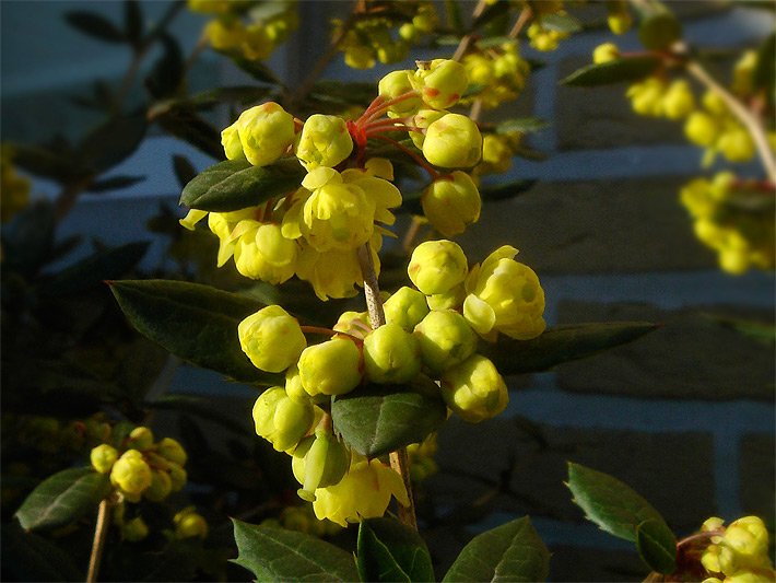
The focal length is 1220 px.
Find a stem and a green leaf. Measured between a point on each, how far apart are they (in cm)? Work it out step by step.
Stem: pixel (378, 322), depth ≈ 16.0 cm
Green leaf: pixel (563, 346), depth ≈ 16.4 cm
Difference in the image plane ≈ 2.5 cm
Depth difference = 16.4 - 16.0 = 0.4 cm
Distance = sqrt(difference in the image plane^2 + depth difference^2) = sqrt(2.5^2 + 0.4^2) = 2.5 cm
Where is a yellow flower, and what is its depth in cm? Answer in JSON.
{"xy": [360, 493], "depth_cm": 15.9}
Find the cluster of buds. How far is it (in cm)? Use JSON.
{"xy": [389, 358], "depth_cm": 15.1}
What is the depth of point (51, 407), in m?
0.264
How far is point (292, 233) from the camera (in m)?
0.161
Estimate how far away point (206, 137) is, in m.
0.241
